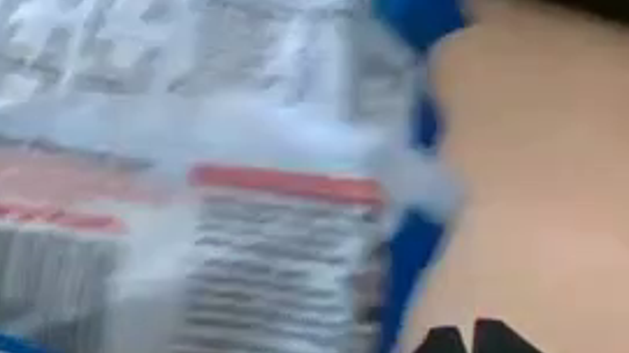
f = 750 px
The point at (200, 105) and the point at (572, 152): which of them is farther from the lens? It would be the point at (572, 152).
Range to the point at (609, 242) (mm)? Depth: 165 millimeters.
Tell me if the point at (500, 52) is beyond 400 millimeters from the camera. no
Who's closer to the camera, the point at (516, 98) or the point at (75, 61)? That would be the point at (75, 61).
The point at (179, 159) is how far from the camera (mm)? Close to 128 millimeters.
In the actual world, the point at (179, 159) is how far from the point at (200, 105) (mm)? 10 millimeters
